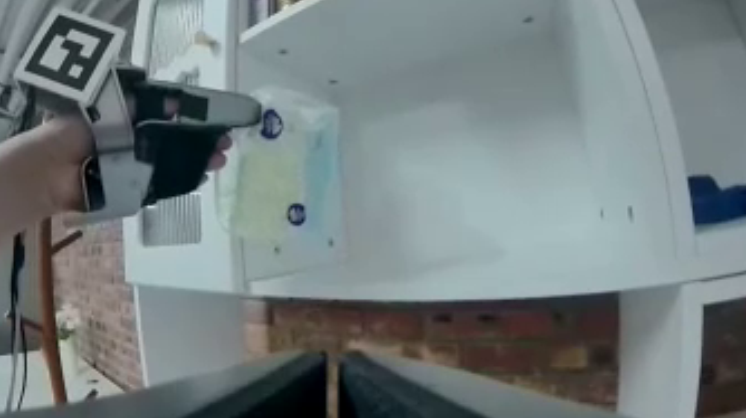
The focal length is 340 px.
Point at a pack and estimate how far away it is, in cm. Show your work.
Location: (287, 173)
Edge pixels: (278, 88), (278, 242)
Size in the image = 242 - 88 = 154 px
Physical size: about 15.0 cm
Depth = focal length * physical size / size in the image = 340 * 15.0 / 154 = 33.1 cm
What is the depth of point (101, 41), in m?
0.209
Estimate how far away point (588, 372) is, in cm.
40.6
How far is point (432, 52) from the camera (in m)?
0.478
